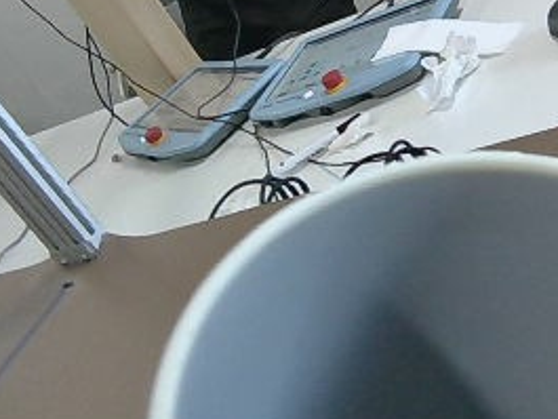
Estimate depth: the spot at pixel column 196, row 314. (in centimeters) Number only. 12
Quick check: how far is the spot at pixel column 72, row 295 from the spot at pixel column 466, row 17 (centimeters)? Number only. 65
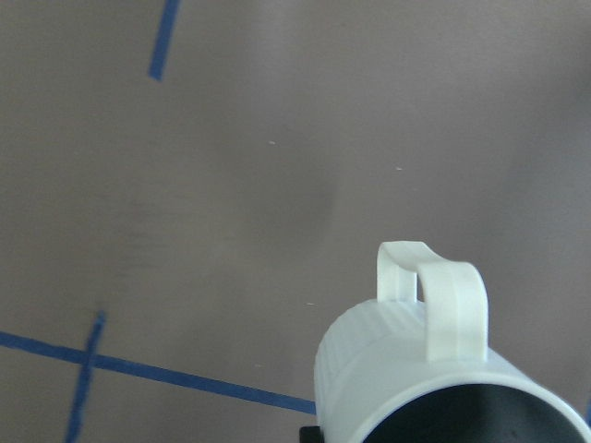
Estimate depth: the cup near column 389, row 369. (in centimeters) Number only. 16
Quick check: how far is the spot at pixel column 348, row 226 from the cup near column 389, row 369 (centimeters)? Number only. 18
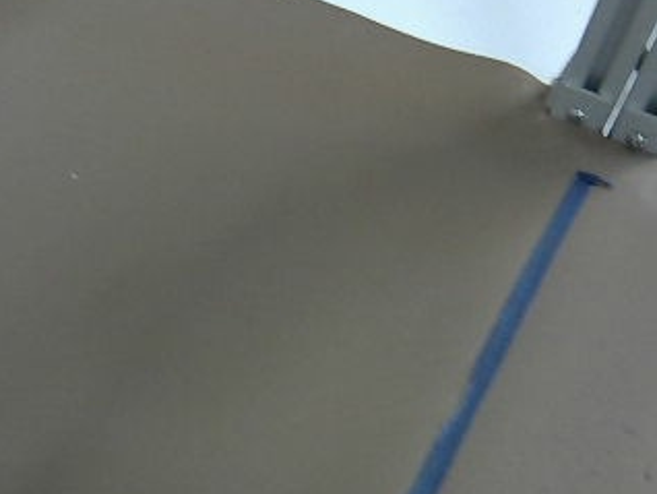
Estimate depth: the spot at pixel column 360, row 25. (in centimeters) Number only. 53
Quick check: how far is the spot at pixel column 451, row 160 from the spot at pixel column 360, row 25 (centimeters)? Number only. 11
